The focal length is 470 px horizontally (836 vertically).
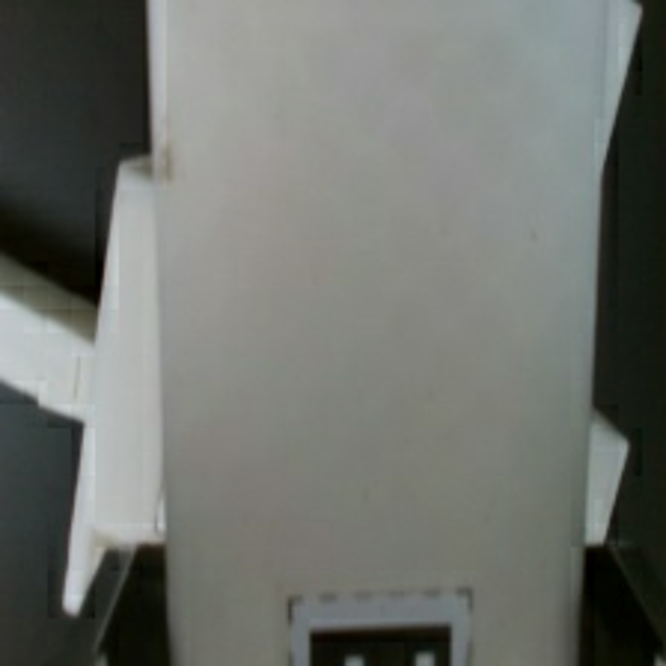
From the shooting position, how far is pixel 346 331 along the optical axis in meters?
0.067

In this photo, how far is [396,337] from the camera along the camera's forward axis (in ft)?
0.221

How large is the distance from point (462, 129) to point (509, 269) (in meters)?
0.013

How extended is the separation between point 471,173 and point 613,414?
238 millimetres

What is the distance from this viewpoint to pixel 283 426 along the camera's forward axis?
0.224 ft

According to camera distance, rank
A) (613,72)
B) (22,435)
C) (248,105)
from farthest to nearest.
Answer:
1. (22,435)
2. (613,72)
3. (248,105)

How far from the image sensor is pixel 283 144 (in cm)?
6.4

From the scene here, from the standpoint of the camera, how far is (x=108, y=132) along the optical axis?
222 mm

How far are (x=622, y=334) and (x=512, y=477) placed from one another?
0.732ft

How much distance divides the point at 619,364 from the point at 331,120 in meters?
0.247

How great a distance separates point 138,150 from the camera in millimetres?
224

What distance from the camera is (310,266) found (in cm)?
6.6

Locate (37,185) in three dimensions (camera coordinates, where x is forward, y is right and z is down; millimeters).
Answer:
(222, -142, -38)

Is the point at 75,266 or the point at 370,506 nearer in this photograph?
the point at 370,506

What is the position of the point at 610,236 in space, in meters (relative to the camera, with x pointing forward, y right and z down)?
(0.245, 0.142, -0.027)

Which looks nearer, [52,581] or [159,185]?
[159,185]

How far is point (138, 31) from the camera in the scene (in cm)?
21.7

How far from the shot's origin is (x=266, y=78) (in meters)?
0.063

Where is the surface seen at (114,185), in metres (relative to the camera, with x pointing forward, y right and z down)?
(0.225, -0.107, -0.038)

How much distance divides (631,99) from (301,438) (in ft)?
0.782

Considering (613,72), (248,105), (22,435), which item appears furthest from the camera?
(22,435)

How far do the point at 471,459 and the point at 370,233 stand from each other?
2.4 cm
